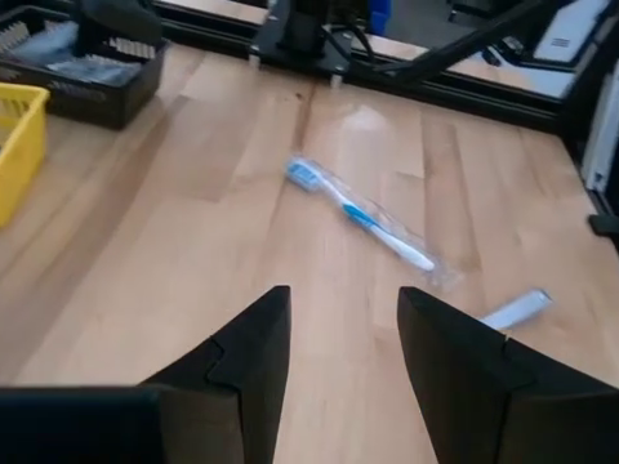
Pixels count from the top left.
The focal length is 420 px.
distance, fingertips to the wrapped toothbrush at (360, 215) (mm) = 257
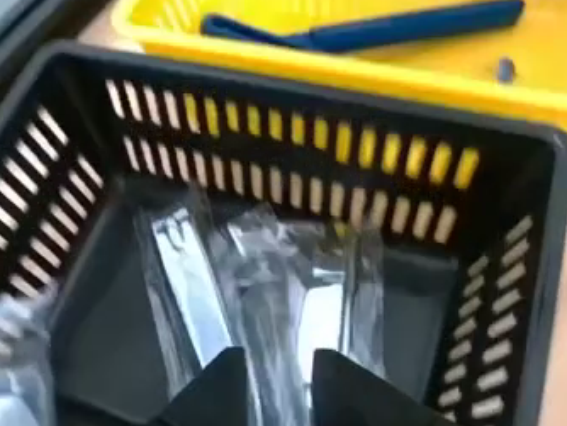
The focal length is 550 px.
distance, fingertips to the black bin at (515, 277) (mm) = 64
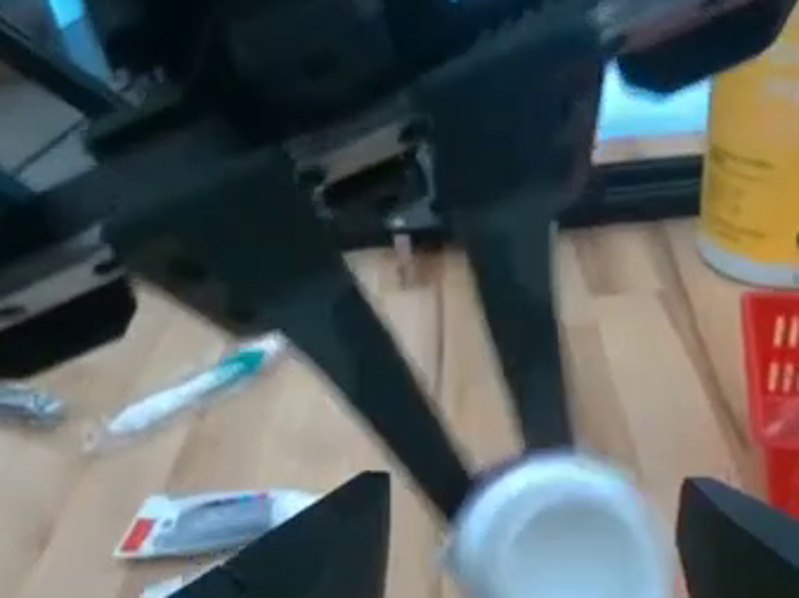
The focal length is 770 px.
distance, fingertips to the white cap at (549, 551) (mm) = 33
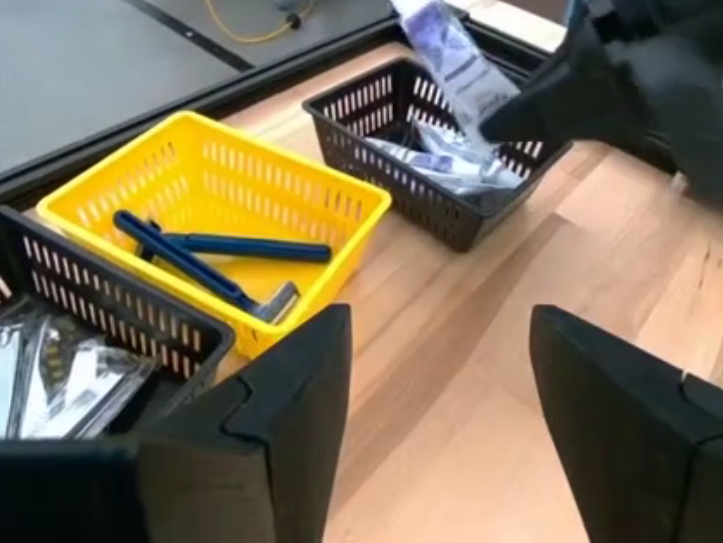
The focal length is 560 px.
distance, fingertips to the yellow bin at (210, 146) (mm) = 283
